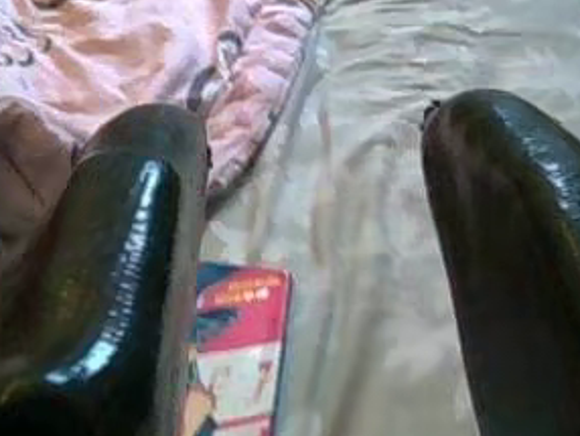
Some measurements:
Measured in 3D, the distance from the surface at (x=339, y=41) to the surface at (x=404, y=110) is 124 mm.
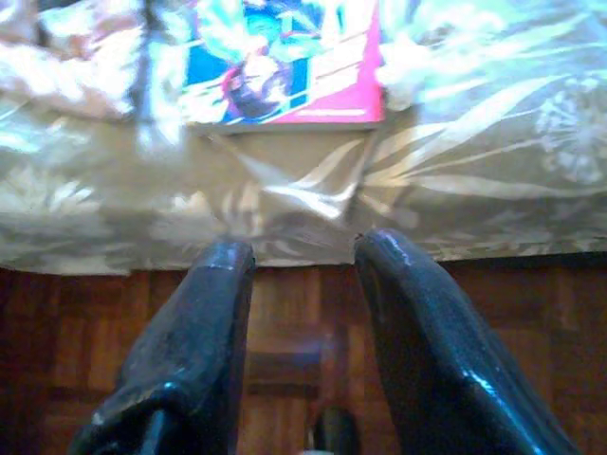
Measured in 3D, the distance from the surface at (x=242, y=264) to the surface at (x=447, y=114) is 287 mm.
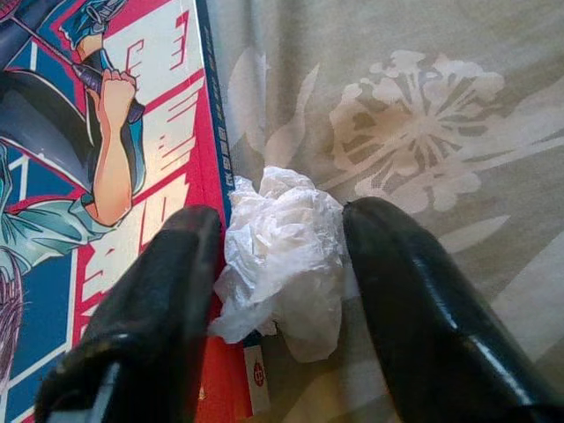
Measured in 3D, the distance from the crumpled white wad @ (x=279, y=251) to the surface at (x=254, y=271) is 8 mm.
